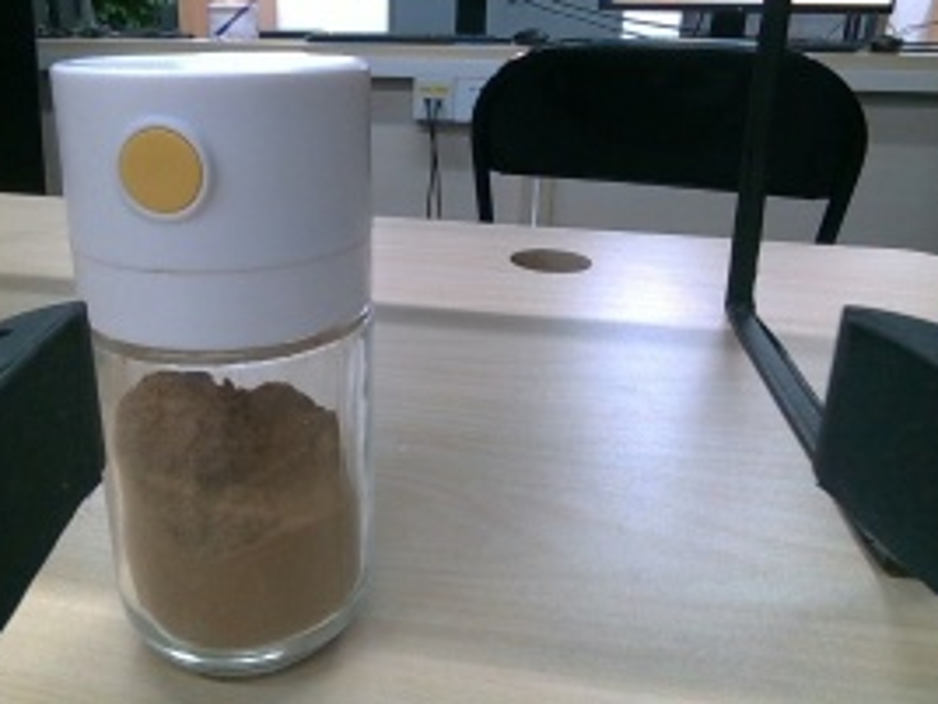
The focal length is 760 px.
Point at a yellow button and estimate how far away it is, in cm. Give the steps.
Position in the image: (159, 152)
Endpoints: (161, 127), (161, 211)
Span in the image = 211 - 127 = 84 px
Physical span: about 1.4 cm
Distance = focal length * physical span / span in the image = 760 * 1.4 / 84 = 12.7 cm
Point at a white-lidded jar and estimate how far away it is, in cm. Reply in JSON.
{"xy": [211, 138], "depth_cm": 12.2}
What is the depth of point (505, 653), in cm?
17.5
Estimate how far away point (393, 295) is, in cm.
40.8
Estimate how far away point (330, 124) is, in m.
0.132
